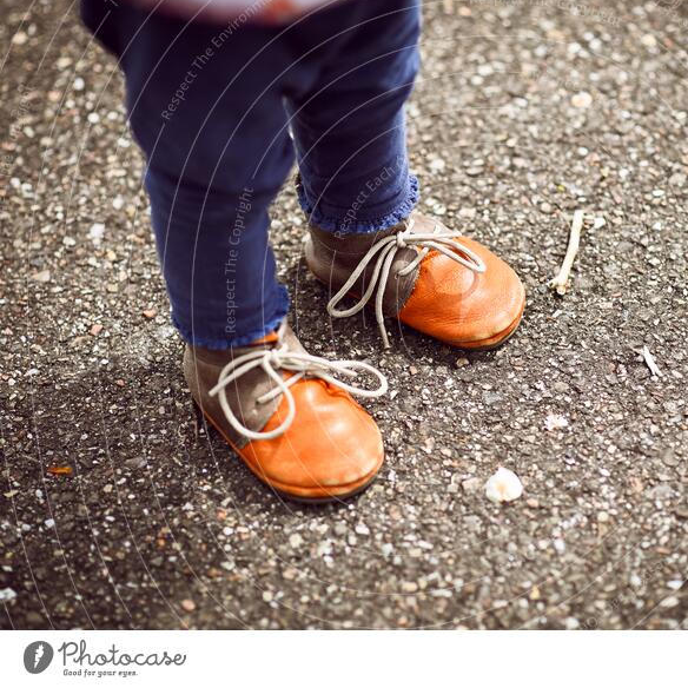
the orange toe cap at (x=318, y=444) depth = 28.9 inches
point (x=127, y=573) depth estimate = 28.5 inches
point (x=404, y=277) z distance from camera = 31.2 inches
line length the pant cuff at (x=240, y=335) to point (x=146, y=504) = 4.7 inches
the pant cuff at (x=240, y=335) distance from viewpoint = 28.2 inches
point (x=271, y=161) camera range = 25.0 inches
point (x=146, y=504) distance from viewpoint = 29.5 inches
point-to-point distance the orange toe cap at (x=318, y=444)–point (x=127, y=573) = 4.9 inches
